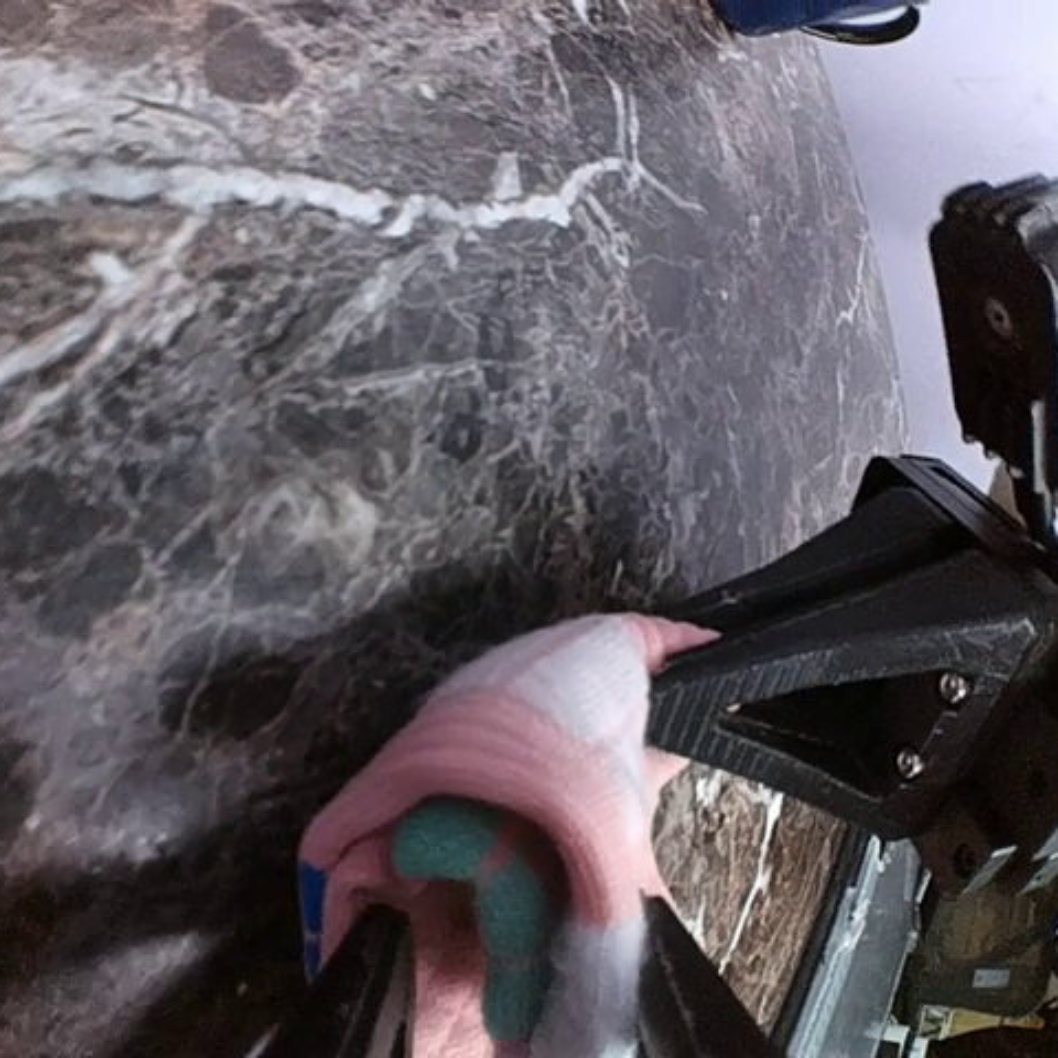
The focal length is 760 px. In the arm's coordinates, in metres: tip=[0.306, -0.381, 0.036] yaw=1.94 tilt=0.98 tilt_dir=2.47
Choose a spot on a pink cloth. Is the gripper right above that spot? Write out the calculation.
Pink cloth: pixel (532, 732)
Going straight down, the gripper lands at: (395, 888)
Offset right in the image ≈ -0.002 m
Offset up in the image ≈ 0.030 m
Image right, in the arm's axes = (cos(yaw), sin(yaw)) = (cos(1.94), sin(1.94)) = (-0.361, 0.933)
Image up, in the arm's axes = (-sin(yaw), cos(yaw)) = (-0.933, -0.361)
Move = offset right · image right + offset up · image up = -0.002 · (-0.361, 0.933) + 0.030 · (-0.933, -0.361) = (-0.027, -0.013) m
Goal = tip + move = (0.306, -0.381) + (-0.027, -0.013) = (0.279, -0.394) m
Length of the move = √((-0.027)² + (-0.013)²) = 0.030 m
Lined up (within 0.02 m)? 0.030 ≥ 0.02, so no
